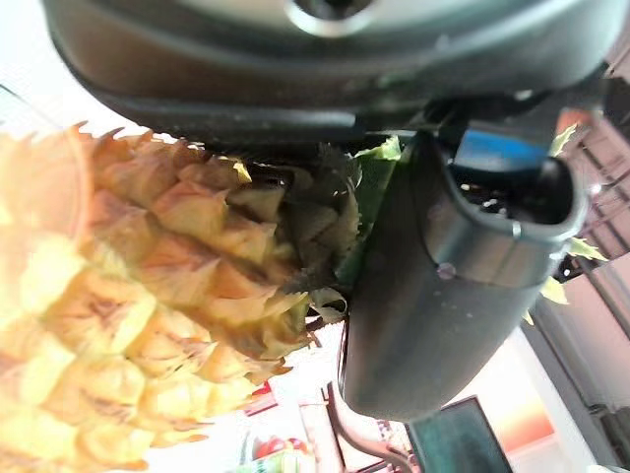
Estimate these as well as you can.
### distance from camera to pixel (281,164)? Tell me briefly.
Its depth is about 0.086 m.

### Estimate the true distance between pixel (589,52) and pixel (281,164). Tell me briefly.
Approximately 0.067 m.

### Compare pixel (91,216) with pixel (589,52): which one is closer to the camera? Tell me briefly.
Pixel (589,52), by the look of it.

### Check whether the distance from the camera to pixel (378,342) is below 0.1 m. Reply YES or NO.
YES

### What's the distance to pixel (94,233) from the camera position? Tell me briefly.
Maybe 0.075 m.

### If I'm looking through this camera, how far away is pixel (142,445)? Tell me briefly.
0.086 m.

### Need depth of pixel (53,254) from the camera. Tell me briefly.
Roughly 0.071 m from the viewpoint.

### What's the as-the-crow-flies distance from pixel (53,254) to pixel (142,445)? Tell me briefly.
Roughly 0.059 m in a straight line.

